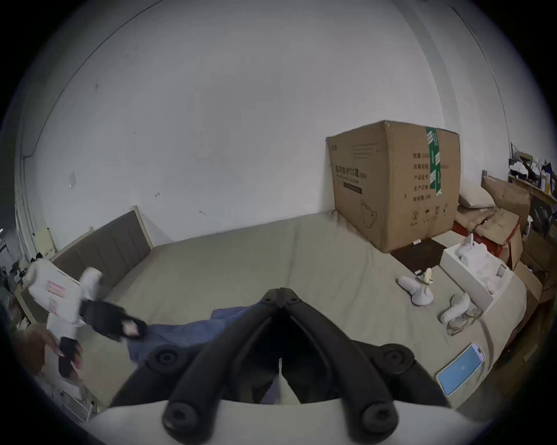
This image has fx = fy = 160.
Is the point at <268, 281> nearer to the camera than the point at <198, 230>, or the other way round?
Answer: point at <268, 281>
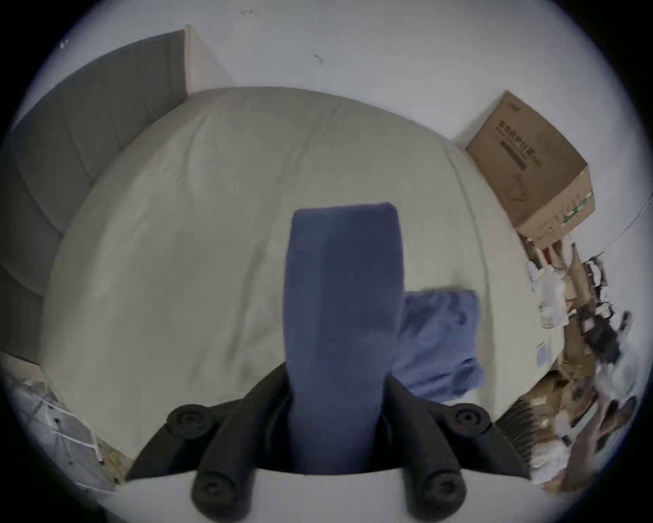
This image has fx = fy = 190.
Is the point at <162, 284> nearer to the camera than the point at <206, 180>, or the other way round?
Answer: point at <162, 284>
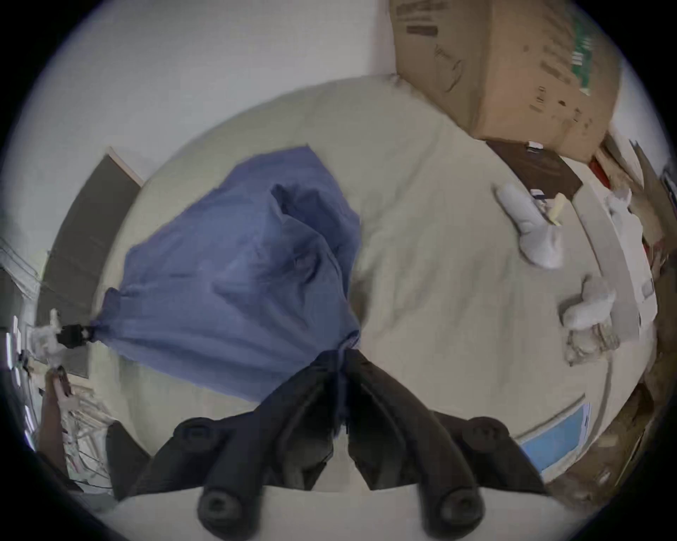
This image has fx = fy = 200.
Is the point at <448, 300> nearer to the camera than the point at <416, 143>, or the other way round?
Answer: point at <448, 300>
